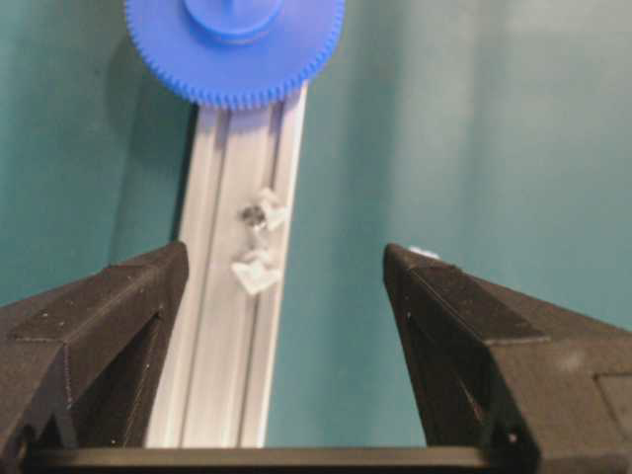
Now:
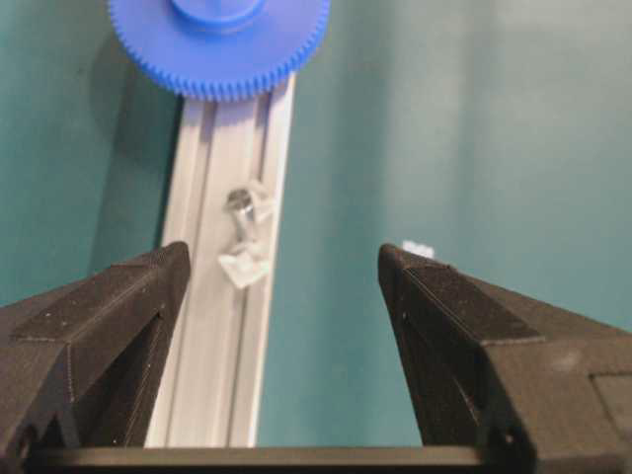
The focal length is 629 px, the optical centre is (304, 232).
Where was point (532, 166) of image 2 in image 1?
[539, 176]
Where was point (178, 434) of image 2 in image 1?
[192, 434]
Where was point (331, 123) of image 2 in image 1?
[342, 130]
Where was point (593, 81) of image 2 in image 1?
[604, 91]
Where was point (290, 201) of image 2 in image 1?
[301, 207]
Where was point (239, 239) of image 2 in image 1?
[251, 247]
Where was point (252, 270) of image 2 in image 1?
[263, 277]
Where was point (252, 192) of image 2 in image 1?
[264, 200]
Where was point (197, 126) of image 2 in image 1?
[211, 134]
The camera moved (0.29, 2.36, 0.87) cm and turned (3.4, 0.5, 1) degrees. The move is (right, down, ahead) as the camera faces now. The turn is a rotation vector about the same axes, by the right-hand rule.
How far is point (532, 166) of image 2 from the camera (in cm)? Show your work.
In image 1: (539, 176)
Lens distortion: small
Without the rotation = (539, 176) rotated by (-3.4, -0.5, -1) degrees = (531, 210)
Parallax in y = 210 − 166 = 44 px
Pixels from centre = 210 − 232 = -22 px
Depth = (focal length × move down − pixels from centre × move ahead) ÷ parallax = (629 × 2.36 − (-22) × 0.87) ÷ 44 = (1484.44 − (-19.14)) ÷ 44 = 1503.58 ÷ 44 = 34.2 cm
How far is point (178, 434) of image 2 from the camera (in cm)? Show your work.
In image 1: (192, 434)
Lens distortion: small
Without the rotation = (192, 434) rotated by (-3.4, -0.5, -1) degrees = (188, 478)
Parallax in y = 478 − 434 = 44 px
Pixels from centre = 478 − 232 = 246 px
Depth = (focal length × move down − pixels from centre × move ahead) ÷ parallax = (629 × 2.36 − 246 × 0.87) ÷ 44 = (1484.44 − 214.02) ÷ 44 = 1270.42 ÷ 44 = 28.9 cm
